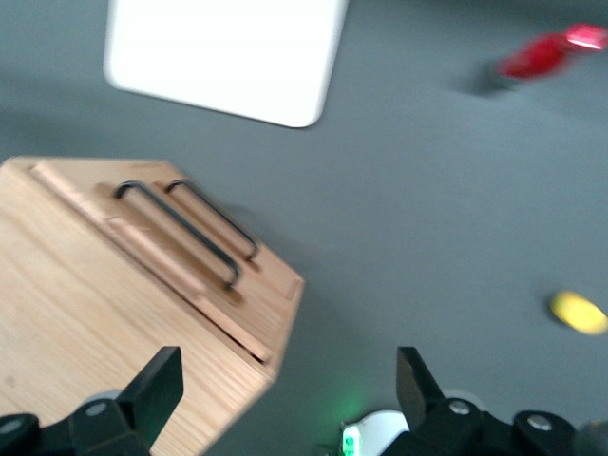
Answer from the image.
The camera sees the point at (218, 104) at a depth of 64.5 cm.
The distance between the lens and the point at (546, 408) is 70.3 cm.
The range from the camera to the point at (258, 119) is 64.3 cm.
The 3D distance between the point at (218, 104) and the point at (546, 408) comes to 84.5 cm.
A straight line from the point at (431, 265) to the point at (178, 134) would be 52.0 cm long.
